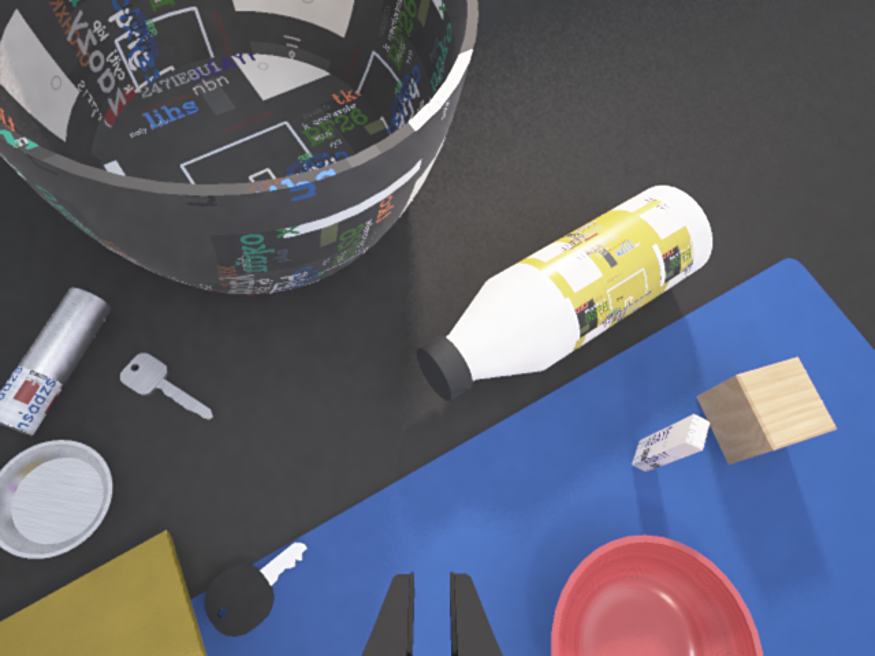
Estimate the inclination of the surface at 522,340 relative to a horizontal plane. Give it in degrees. Approximately 40 deg.
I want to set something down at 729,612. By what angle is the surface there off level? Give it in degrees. Approximately 61 deg.
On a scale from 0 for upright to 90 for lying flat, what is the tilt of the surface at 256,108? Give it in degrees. Approximately 90 deg.
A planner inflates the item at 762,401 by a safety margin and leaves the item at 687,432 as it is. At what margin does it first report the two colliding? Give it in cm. Approximately 3.8 centimeters.
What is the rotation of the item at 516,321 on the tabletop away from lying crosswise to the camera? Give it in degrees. Approximately 34 deg.
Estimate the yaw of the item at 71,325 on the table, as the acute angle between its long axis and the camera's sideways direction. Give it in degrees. Approximately 72 deg.
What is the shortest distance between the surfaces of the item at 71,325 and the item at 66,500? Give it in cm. Approximately 0.7 centimeters.
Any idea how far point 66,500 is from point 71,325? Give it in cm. Approximately 8.1 centimeters.
